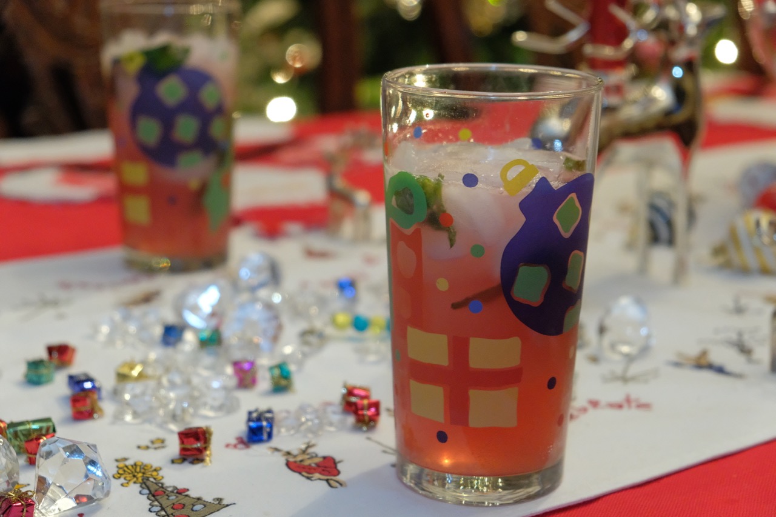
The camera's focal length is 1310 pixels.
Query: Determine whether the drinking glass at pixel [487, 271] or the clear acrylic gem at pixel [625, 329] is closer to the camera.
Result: The drinking glass.
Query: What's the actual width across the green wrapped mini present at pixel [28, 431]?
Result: 1.2 cm.
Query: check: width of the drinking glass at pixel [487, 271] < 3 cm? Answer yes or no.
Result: No.
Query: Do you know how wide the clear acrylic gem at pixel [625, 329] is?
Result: 2.5 cm.
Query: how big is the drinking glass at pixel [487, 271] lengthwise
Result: 14.8 cm.
